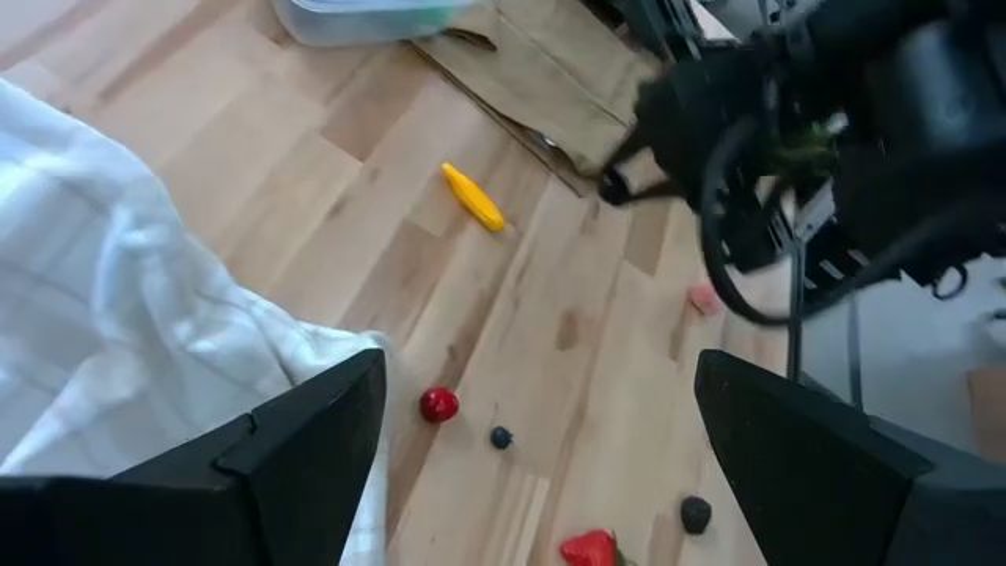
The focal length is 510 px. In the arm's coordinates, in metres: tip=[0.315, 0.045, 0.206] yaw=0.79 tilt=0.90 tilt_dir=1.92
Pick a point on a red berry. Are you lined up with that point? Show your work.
Red berry: at (437, 401)
Going straight down, the gripper lands at: (338, 469)
Error right in the picture ≈ 0.050 m
Error up in the picture ≈ 0.040 m
Picture right, in the arm's axes = (cos(yaw), sin(yaw)) = (cos(0.79), sin(0.79)) = (0.704, 0.710)
Picture up, in the arm's axes = (-sin(yaw), cos(yaw)) = (-0.710, 0.704)
Move = error right × picture right + error up × picture up = 0.050 × (0.704, 0.710) + 0.040 × (-0.710, 0.704) = (0.007, 0.064) m
Target = tip + move = (0.315, 0.045) + (0.007, 0.064) = (0.322, 0.109) m
Length of the move = √(0.007² + 0.064²) = 0.064 m
Lined up (within 0.02 m)? 0.064 ≥ 0.02, so no
